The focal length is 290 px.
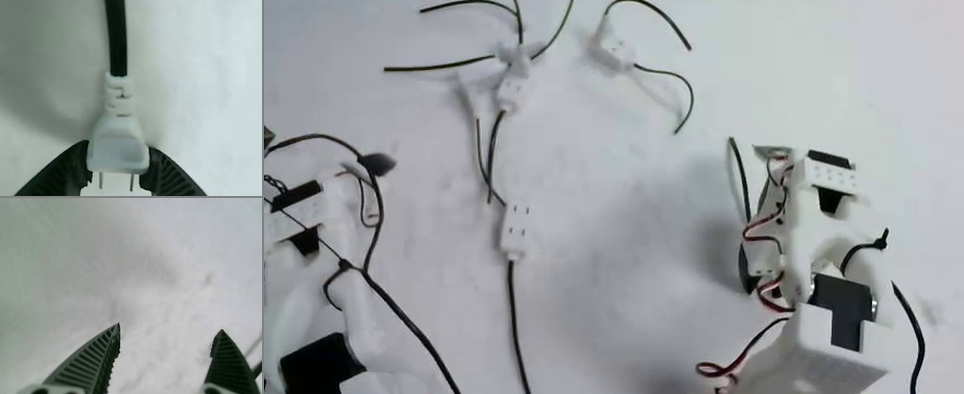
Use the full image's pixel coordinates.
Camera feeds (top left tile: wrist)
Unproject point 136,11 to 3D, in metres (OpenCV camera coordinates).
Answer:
(0.001, -0.024, 0.082)

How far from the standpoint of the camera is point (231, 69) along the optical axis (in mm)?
90

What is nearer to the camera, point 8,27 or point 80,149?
point 8,27

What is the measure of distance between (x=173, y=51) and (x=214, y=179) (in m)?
0.07

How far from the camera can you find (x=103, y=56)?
92 millimetres

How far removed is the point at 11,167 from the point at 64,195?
5.6cm

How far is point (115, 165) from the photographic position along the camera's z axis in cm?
11.3

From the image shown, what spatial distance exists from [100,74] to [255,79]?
49 millimetres

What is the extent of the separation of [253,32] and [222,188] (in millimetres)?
75

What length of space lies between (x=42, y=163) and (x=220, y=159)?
0.259 feet

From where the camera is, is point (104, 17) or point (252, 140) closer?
point (104, 17)

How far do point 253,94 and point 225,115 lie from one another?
1.2 centimetres

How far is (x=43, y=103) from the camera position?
0.355ft

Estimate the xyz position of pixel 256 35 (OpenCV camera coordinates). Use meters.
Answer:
(0.034, -0.017, 0.082)

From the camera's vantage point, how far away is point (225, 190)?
0.422 ft

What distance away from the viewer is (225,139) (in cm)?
10.9

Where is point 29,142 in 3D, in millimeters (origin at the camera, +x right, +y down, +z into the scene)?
(-44, 20, 124)

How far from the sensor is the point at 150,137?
114mm

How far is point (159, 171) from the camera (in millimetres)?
108

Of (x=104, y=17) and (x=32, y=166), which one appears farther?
(x=32, y=166)

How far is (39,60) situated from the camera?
0.10 metres
